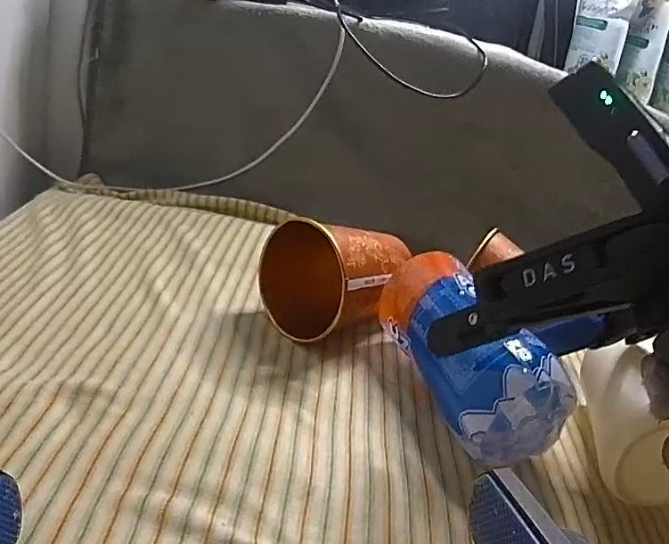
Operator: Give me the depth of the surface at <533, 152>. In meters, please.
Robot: 0.50 meters.
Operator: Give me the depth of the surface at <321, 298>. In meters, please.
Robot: 0.35 meters.
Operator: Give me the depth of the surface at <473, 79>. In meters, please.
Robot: 0.47 meters.
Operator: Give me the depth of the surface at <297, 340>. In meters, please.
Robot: 0.32 meters.
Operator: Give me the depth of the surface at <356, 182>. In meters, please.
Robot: 0.51 meters.
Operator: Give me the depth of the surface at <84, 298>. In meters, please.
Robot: 0.31 meters.
